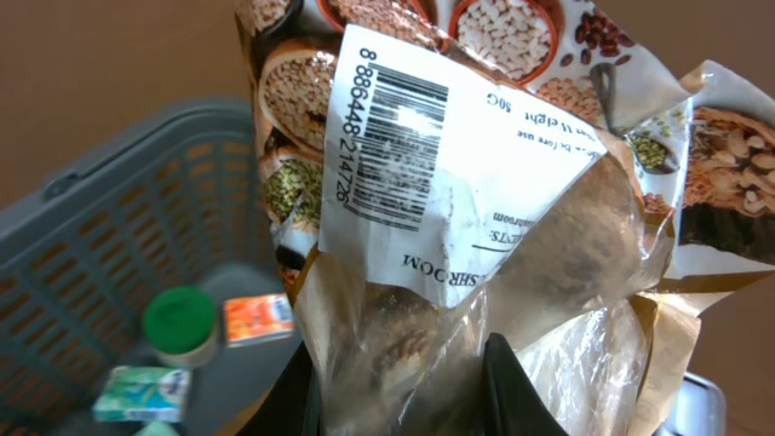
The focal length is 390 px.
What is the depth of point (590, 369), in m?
0.104
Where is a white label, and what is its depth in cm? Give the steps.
Position in the image: (455, 155)
Edge pixels: (390, 284), (481, 76)
Size in pixels = √((481 − 390)² + (284 − 76)²) = 227 px
True size ≈ 4.3 cm
Distance = focal length × true size / size in pixels = 390 × 4.3 / 227 = 7.4 cm
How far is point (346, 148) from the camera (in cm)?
6.8
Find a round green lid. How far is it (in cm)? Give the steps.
Position in the image: (178, 316)
Edge pixels: (160, 295), (198, 345)
Size in pixels = √((198 − 160)² + (345 − 295)²) = 63 px
True size ≈ 6.7 cm
Distance = focal length × true size / size in pixels = 390 × 6.7 / 63 = 41.5 cm
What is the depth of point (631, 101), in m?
0.109
